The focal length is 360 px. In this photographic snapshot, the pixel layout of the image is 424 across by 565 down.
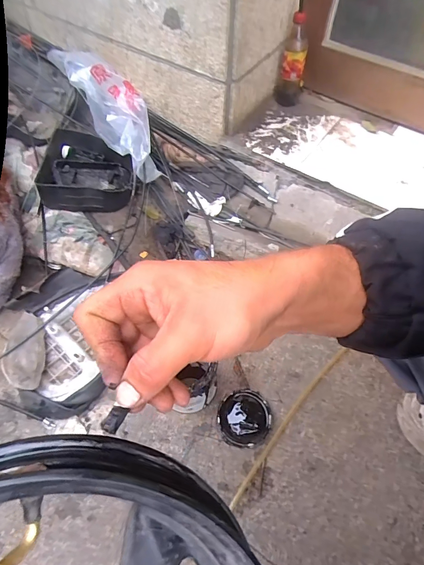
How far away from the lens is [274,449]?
2.074ft

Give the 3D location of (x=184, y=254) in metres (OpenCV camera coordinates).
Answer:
(-0.065, -0.066, 0.848)

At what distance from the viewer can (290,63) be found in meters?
0.933

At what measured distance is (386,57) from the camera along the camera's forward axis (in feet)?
2.957

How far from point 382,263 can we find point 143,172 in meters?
0.748

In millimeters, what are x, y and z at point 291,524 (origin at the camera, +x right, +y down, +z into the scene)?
(125, 382, 574)

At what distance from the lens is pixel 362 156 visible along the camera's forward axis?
36.28 inches

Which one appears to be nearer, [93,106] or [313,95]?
[93,106]

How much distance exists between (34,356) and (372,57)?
1.065 meters

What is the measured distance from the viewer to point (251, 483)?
0.604 metres

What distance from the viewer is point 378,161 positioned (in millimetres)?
910

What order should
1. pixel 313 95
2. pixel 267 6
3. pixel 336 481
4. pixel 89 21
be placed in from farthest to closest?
pixel 313 95
pixel 89 21
pixel 267 6
pixel 336 481

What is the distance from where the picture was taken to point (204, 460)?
622 millimetres

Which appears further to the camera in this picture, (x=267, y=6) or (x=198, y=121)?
(x=198, y=121)

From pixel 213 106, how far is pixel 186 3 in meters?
0.212

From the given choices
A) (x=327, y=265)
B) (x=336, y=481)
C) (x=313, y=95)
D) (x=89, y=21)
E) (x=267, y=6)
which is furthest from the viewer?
(x=313, y=95)

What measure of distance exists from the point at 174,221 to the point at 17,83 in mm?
618

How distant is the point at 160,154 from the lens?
945mm

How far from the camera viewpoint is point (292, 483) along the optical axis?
605 millimetres

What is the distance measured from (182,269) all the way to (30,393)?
58.1 cm

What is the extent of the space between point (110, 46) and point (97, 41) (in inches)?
1.80

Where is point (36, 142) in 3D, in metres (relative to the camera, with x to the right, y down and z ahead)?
(-0.436, -0.349, 0.904)

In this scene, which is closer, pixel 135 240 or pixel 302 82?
pixel 135 240
